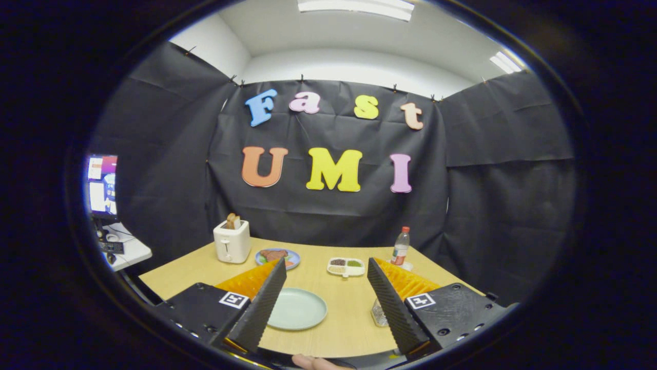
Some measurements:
what is distance of the surface at 335,201 to the camera
Use cm. Leave out the unit.
107.6
Could you estimate how far the surface at 281,246 is from the camera? Use cm. Leave out the unit.
83.5
Does the surface at 311,276 appear deeper in the image than the surface at 408,73? Reply YES or NO.
NO
